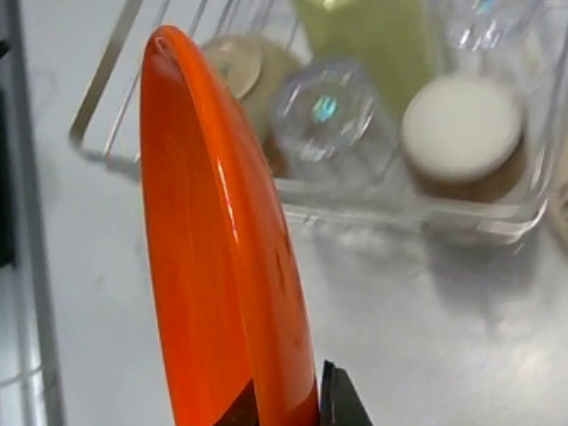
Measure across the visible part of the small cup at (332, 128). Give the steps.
True size ≈ 6.0 cm
Endpoints: (284, 152), (379, 105)
Size in pixels = √((379 - 284)² + (152 - 105)²) = 106 px
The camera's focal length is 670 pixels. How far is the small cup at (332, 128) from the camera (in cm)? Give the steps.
Depth = focal length × true size / size in pixels = 670 × 6.0 / 106 = 37.9 cm
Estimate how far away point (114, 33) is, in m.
0.456
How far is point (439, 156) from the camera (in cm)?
35.2
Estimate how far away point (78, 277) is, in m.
0.536
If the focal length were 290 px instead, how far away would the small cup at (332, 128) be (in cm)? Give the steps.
Depth = focal length × true size / size in pixels = 290 × 6.0 / 106 = 16.4 cm
